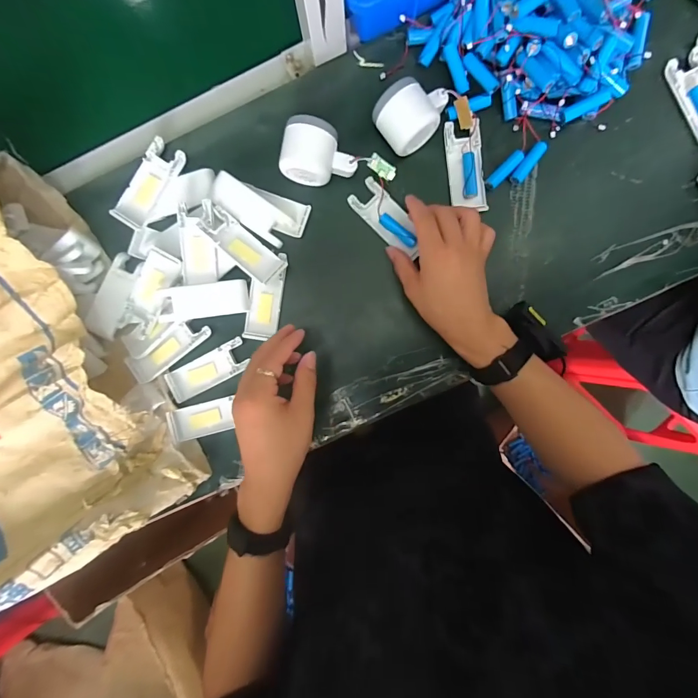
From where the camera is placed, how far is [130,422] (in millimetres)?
436

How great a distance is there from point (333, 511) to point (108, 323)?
1.178 ft

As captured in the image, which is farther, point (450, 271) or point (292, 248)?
point (292, 248)

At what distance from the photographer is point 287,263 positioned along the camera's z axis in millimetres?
446

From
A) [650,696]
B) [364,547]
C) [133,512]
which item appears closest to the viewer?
[650,696]

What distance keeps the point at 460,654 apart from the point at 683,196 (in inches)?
20.71

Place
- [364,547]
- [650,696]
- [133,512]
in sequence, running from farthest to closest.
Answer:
[133,512] > [364,547] > [650,696]

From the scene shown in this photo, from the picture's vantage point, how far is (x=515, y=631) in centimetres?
25.6

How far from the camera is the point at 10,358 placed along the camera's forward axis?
0.435 m

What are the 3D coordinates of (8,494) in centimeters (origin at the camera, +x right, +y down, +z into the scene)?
(-40.7, 17.4, 45.1)

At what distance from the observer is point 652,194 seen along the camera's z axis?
439 millimetres

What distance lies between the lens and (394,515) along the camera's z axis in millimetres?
405

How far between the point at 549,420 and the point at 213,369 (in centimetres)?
37.9

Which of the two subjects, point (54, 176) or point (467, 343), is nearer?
point (467, 343)

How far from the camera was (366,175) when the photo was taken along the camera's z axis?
1.441ft

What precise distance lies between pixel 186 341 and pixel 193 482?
168 millimetres

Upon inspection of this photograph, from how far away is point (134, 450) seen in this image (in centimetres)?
45.0

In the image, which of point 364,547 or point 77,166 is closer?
point 364,547

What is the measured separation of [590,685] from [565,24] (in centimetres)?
54.9

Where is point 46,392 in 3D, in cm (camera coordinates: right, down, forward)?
(-34.6, 5.0, 43.2)

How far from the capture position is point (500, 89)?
1.406 feet

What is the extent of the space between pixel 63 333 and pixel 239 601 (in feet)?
1.159

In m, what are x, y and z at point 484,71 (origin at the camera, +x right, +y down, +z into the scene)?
(0.151, -0.311, 0.422)
